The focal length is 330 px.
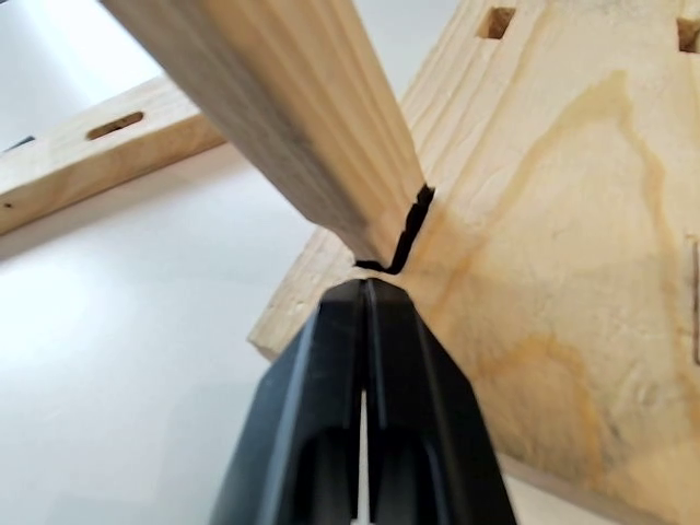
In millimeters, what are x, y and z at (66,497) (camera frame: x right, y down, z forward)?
(-84, 64, 95)

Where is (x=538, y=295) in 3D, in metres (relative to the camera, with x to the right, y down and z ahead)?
(0.050, 0.005, 0.091)

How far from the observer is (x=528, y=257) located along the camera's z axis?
0.097 meters

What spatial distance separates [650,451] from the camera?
0.232 feet

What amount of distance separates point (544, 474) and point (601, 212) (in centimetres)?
7.4

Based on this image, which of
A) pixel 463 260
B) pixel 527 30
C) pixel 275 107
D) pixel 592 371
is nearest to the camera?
pixel 275 107

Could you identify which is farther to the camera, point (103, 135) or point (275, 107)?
point (103, 135)

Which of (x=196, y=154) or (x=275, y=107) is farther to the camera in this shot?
(x=196, y=154)

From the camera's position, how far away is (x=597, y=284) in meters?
0.089

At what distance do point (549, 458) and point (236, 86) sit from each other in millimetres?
96

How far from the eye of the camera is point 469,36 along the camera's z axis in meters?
0.152

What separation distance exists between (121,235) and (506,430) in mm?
166

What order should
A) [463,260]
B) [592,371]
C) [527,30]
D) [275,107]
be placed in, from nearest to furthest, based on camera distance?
1. [275,107]
2. [592,371]
3. [463,260]
4. [527,30]

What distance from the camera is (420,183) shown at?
107 mm

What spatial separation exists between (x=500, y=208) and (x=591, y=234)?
26mm

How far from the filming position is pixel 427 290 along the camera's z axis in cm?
9.9

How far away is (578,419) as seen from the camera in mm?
76

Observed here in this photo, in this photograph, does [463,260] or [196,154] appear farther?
[196,154]

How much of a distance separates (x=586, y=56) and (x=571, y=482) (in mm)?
153

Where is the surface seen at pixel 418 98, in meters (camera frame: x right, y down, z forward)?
(0.026, -0.075, 0.139)

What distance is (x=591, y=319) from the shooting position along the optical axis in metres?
0.085

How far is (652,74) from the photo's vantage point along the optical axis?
0.120 m

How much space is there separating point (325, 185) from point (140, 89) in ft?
0.583
